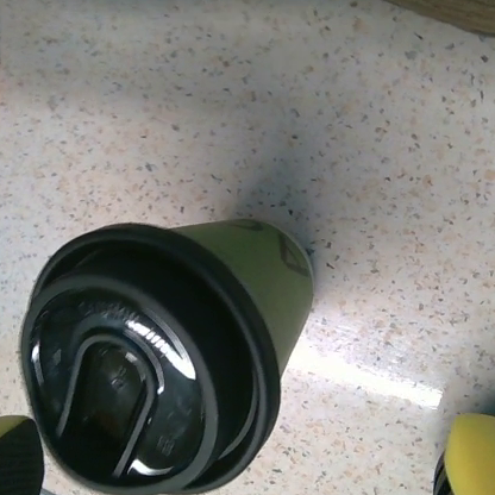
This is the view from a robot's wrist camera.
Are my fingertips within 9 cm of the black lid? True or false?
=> true
